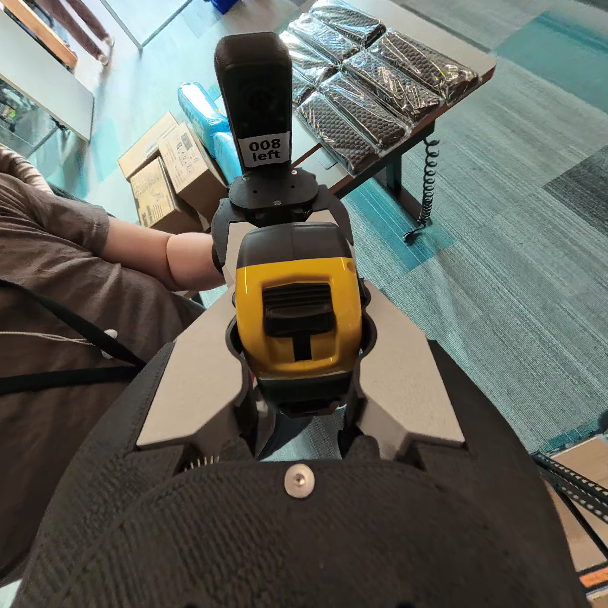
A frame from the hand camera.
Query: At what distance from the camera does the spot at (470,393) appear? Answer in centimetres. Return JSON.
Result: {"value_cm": 7.2}
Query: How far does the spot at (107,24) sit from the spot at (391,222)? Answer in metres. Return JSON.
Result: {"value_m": 5.790}
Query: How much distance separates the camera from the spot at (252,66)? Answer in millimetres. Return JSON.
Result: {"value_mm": 144}
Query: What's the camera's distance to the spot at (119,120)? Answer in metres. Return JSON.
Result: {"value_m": 3.028}
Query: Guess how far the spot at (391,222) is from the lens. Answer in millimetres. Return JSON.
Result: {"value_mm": 1505}
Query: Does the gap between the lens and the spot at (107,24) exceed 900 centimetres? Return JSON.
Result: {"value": false}
